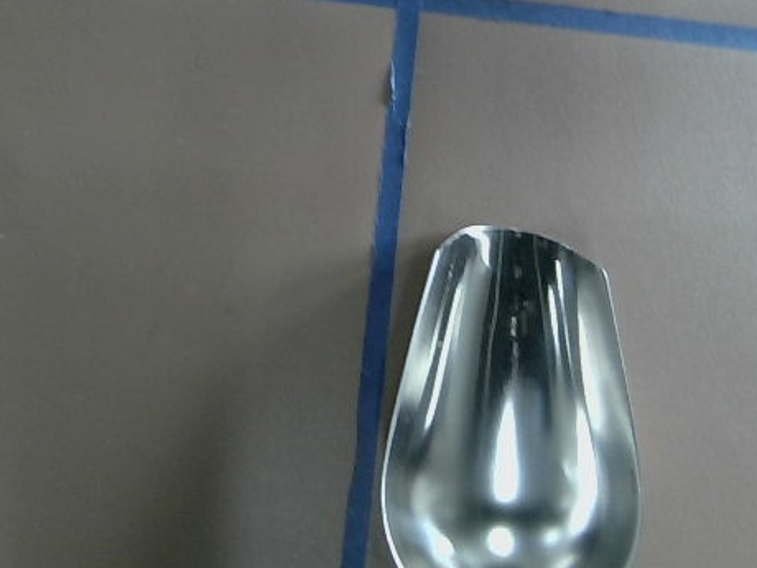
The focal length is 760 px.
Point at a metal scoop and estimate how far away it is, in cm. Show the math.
Location: (514, 471)
Edge pixels: (397, 399), (627, 399)
Apparent span = 627 − 397 = 230 px
Actual span ≈ 9.5 cm
Depth = focal length × actual span ÷ apparent span = 760 × 9.5 ÷ 230 = 31.4 cm
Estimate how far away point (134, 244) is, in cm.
32.8
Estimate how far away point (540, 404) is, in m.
0.299
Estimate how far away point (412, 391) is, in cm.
30.3
